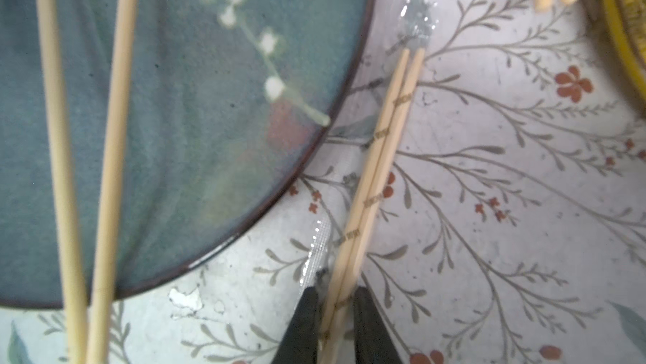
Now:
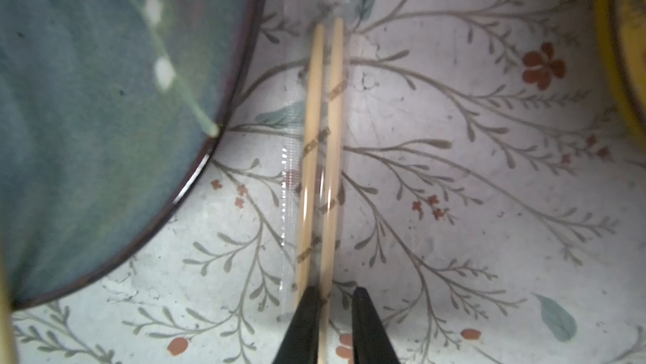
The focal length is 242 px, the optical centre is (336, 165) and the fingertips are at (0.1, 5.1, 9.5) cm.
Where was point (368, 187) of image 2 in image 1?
[432, 191]
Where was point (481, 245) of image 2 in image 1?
[546, 247]
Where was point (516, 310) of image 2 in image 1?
[593, 321]
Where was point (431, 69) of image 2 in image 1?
[479, 88]
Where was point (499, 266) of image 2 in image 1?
[567, 270]
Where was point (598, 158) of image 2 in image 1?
[639, 160]
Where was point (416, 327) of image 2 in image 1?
[490, 344]
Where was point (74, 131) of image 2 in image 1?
[185, 138]
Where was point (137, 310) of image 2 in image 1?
[199, 327]
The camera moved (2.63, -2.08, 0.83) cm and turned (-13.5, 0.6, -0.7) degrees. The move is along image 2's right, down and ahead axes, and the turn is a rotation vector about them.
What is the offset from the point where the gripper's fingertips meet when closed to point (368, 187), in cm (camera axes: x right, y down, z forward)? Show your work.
Same point in image 1: (432, 191)
Lens distortion: small
Corrected for the turn = (432, 191) rotated by (13.5, -0.6, 0.7) degrees = (429, 135)
Disparity in x = 429 − 368 = 61 px
Pixels from centre = 429 − 336 = 93 px
Depth = (focal length × move right − pixels from centre × move ahead) ÷ disparity = (242 × 2.63 − 93 × 0.83) ÷ 61 = (636.46 − 77.19) ÷ 61 = 559.27 ÷ 61 = 9.2 cm
Right of the camera = (x − centre x) × depth ÷ focal length = (368 − 336) × 9.2 ÷ 242 = 1.2 cm
Down from the camera = (y − centre y) × depth ÷ focal length = (187 − 165) × 9.2 ÷ 242 = 0.8 cm
Offset = (right, down, depth) − fingertips = (1.2, 0.8, 9.2) − (0.1, 5.1, 9.5) = (1.1, -4.3, -0.3) cm
If I closed now, would that point be between the fingertips? no
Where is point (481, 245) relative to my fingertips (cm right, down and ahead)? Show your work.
Same point in image 1: (546, 247)
Lens distortion: small
Corrected for the turn = (546, 247) rotated by (13.5, -0.6, 0.7) degrees = (531, 189)
Disparity in y = 189 − 245 = -56 px
Pixels from centre = 189 − 165 = 24 px
Depth = (focal length × move down − pixels from centre × move ahead) ÷ disparity = (242 × (-2.08) − 24 × 0.83) ÷ (-56) = (-503.36 − 19.92) ÷ (-56) = -523.28 ÷ (-56) = 9.3 cm
Right of the camera ≈ 5.6 cm
Down from the camera ≈ 2.9 cm
Offset = (right, down, depth) − fingertips = (5.6, 2.9, 9.3) − (0.1, 5.1, 9.5) = (5.5, -2.2, -0.2) cm
If I closed now, would that point be between the fingertips? no
